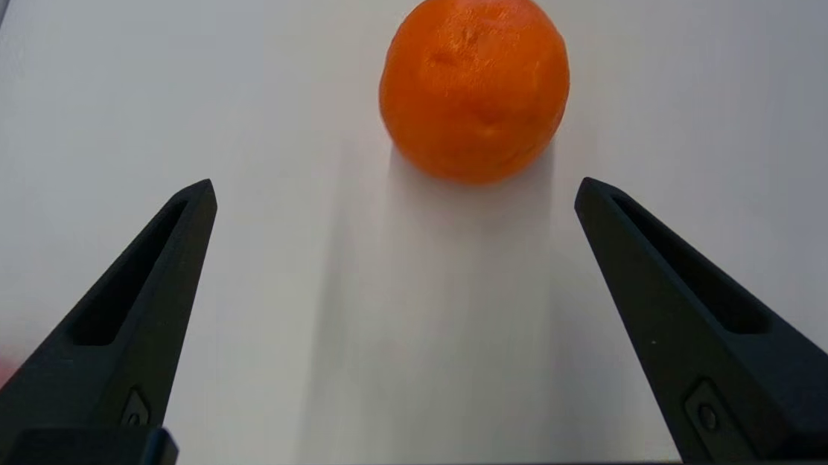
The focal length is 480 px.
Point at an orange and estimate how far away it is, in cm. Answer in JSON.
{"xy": [475, 81], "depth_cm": 16.2}
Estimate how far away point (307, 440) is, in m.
0.21
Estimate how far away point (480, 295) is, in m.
0.21
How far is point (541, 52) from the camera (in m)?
0.17
